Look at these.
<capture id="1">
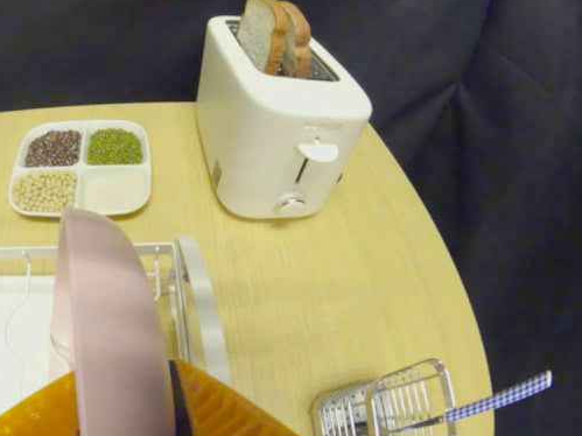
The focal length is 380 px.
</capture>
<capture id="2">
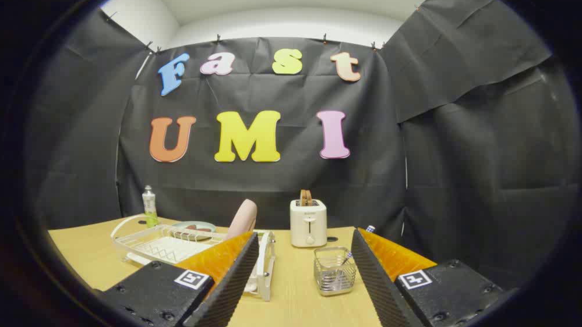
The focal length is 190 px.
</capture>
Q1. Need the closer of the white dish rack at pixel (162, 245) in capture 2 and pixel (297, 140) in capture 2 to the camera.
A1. white dish rack at pixel (162, 245) in capture 2

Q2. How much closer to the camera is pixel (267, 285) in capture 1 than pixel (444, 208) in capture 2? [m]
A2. 0.229

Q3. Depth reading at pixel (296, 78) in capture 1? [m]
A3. 0.373

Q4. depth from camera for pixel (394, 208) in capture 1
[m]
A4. 0.551

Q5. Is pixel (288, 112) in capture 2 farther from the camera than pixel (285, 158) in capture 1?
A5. yes

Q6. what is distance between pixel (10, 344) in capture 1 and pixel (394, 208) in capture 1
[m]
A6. 0.519

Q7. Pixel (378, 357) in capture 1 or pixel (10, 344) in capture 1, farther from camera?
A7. pixel (378, 357) in capture 1

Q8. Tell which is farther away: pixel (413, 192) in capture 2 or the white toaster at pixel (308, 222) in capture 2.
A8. pixel (413, 192) in capture 2

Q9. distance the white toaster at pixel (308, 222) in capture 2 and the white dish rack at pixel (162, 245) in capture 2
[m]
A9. 0.512

